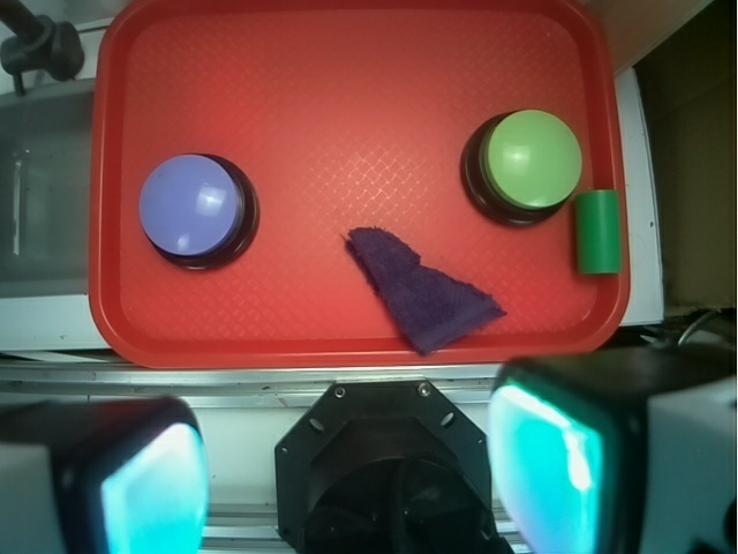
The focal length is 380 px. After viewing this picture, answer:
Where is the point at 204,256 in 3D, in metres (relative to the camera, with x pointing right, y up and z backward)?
(-0.101, 0.018, -0.261)

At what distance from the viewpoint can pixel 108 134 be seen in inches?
10.94

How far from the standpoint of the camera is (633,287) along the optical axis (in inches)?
11.39

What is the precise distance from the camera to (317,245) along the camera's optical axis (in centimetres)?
28.7

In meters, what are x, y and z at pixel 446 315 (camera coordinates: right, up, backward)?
(0.070, -0.024, -0.276)

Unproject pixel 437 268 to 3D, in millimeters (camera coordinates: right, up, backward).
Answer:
(66, 11, -287)

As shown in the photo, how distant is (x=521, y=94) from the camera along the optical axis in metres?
0.295

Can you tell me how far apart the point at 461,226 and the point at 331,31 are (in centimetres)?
18.7

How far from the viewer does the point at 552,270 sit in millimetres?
288

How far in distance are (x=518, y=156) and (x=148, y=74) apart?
29.2 centimetres

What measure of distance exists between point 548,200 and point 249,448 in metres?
0.281

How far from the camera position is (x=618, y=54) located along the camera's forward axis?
28.7cm

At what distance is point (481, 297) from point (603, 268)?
0.092 m

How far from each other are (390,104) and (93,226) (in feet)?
0.793

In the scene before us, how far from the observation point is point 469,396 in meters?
0.282

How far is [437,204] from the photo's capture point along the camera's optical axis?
289mm

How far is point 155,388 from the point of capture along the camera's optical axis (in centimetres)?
28.4

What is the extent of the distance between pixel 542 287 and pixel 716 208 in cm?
14.0
